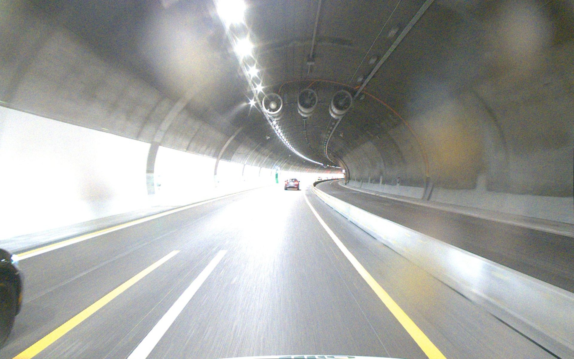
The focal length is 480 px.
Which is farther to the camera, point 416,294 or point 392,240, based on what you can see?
point 392,240

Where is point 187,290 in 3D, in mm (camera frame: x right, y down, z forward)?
(-1404, 1456, 6486)

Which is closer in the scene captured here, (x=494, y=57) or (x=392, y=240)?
(x=392, y=240)

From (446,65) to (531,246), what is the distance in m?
12.4

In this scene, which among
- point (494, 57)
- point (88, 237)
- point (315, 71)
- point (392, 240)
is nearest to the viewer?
point (392, 240)

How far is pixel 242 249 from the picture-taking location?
10.1 m

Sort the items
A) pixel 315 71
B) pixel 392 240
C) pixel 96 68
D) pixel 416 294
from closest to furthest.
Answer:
pixel 416 294 → pixel 392 240 → pixel 96 68 → pixel 315 71

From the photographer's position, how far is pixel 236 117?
38.7m

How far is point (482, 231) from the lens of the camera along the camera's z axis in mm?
14061

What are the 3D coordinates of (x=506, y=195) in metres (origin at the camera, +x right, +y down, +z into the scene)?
(9.59, 0.81, 21.54)

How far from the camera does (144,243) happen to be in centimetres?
1125

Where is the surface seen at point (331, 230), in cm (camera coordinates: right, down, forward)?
(118, 150, 1413)

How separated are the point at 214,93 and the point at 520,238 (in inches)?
769

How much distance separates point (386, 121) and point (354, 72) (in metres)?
9.75

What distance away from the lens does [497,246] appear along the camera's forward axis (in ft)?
36.2

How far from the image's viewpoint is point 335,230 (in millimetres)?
14117

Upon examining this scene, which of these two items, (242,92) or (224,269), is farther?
(242,92)

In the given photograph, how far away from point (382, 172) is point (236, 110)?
2268cm

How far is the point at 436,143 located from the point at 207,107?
48.2ft

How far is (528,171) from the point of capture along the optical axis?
784 inches

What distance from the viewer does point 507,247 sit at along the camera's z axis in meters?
10.8

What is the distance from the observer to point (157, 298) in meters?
6.12

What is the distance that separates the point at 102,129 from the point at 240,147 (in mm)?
35731
